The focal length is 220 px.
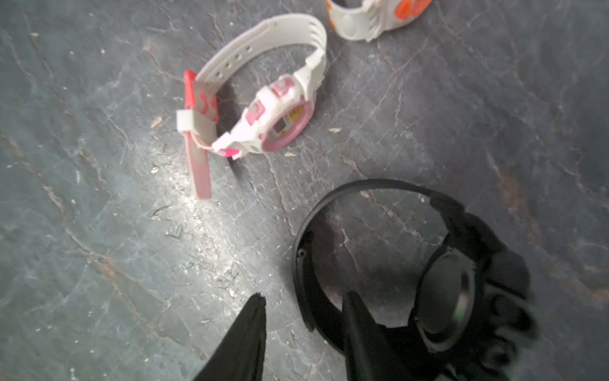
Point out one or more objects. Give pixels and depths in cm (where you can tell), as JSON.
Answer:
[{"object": "pink-and-white watch", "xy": [275, 113], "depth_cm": 7.4}, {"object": "black watch", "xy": [447, 295]}, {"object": "orange-and-white watch", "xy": [374, 14], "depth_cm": 8.3}]

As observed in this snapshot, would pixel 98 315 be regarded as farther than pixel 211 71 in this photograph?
Yes

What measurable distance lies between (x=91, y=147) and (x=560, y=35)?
22.7 centimetres

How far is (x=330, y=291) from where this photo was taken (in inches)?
4.68

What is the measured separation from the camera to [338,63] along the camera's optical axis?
0.335 ft

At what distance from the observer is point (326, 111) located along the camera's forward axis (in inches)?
4.14

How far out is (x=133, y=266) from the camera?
0.382ft

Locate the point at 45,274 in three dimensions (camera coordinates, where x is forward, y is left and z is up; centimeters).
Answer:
(11.7, 13.8, -4.1)

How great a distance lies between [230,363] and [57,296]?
0.127 meters

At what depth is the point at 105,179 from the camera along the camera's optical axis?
110 mm

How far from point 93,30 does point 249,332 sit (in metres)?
0.140

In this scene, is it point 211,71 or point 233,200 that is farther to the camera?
point 233,200

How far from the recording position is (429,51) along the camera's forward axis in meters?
0.102

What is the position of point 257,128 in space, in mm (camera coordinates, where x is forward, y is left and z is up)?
(76, 17, 20)

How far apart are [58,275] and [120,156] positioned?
2.78 inches

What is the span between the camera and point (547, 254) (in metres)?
0.117

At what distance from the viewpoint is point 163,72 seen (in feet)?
0.336
